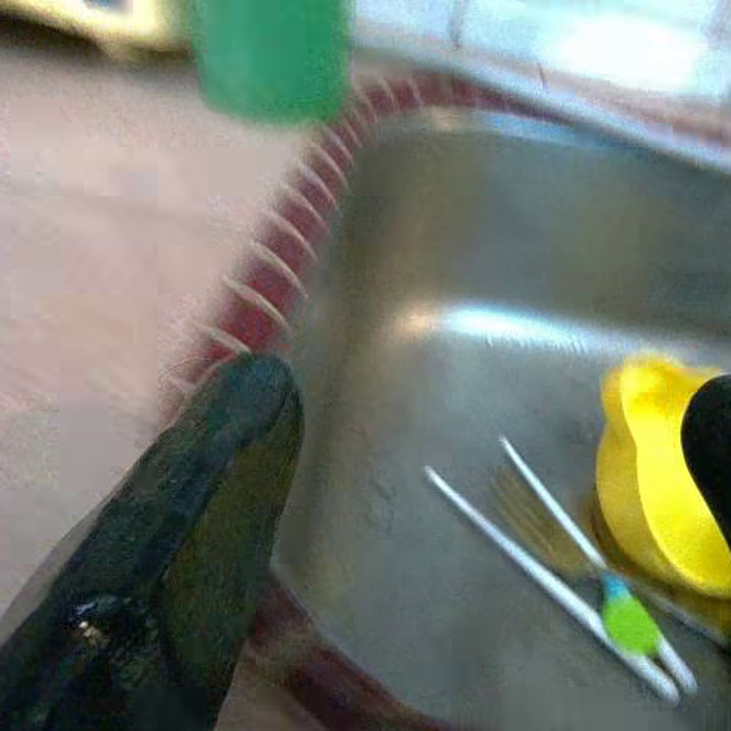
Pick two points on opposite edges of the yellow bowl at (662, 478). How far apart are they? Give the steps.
Real span ~ 10.4 cm
Edge pixels: (647, 357), (675, 583)
Span in the image = sqrt((675 - 647)**2 + (583 - 357)**2) = 228 px
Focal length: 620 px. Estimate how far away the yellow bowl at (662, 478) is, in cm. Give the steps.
Depth = focal length * real span / span in the image = 620 * 10.4 / 228 = 28.3 cm
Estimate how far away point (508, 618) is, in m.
0.266
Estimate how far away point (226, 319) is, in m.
0.157
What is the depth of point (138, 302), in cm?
15.5
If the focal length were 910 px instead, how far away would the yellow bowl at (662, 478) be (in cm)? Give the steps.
Depth = focal length * real span / span in the image = 910 * 10.4 / 228 = 41.5 cm
